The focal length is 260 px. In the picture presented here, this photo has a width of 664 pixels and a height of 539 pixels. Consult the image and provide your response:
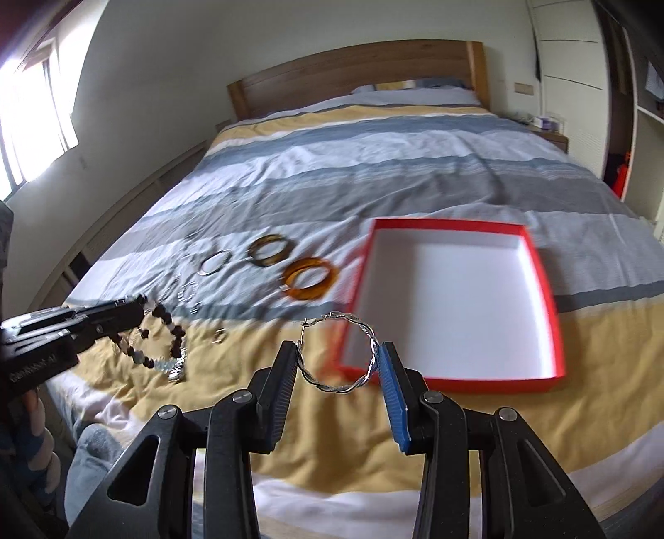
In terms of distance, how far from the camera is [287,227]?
0.438 meters

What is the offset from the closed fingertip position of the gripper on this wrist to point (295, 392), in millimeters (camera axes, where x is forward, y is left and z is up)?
(99, 42, -69)

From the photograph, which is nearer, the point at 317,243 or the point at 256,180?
the point at 317,243

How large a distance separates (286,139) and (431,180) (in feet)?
2.879

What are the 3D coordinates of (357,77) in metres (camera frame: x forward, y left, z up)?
(1.297, -0.126, 1.371)

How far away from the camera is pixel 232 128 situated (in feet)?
4.372

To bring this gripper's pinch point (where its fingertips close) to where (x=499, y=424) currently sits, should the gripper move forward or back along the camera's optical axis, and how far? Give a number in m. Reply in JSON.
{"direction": "back", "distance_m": 0.069}

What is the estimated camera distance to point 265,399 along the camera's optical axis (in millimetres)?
79

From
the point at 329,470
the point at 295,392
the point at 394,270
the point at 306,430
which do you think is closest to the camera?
the point at 329,470

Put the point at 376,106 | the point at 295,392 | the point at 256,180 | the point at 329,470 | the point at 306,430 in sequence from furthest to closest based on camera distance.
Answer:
the point at 376,106 > the point at 256,180 > the point at 295,392 > the point at 306,430 > the point at 329,470

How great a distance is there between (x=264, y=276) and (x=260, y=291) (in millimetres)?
29

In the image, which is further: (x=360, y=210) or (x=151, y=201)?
(x=151, y=201)

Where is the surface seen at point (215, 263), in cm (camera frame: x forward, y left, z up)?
(41.6, 21.7, 3.4)

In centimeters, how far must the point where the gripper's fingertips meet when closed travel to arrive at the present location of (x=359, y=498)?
13.2

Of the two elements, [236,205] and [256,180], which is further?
[256,180]

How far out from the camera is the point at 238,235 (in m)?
0.463

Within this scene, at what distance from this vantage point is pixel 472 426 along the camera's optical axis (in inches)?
2.49

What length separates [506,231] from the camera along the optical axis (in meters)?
0.275

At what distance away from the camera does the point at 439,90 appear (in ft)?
3.598

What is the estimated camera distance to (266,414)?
0.072m

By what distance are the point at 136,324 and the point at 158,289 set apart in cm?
33.5

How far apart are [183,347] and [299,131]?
1194 mm

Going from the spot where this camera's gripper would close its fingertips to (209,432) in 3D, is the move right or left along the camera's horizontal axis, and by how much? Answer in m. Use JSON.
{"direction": "left", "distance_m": 0.038}

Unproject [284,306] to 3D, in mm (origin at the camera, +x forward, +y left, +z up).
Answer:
(309, 66, -29)

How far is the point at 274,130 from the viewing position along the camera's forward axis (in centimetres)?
123.1

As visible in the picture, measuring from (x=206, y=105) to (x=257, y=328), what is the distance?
2241mm

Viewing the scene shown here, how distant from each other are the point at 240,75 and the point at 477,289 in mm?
2137
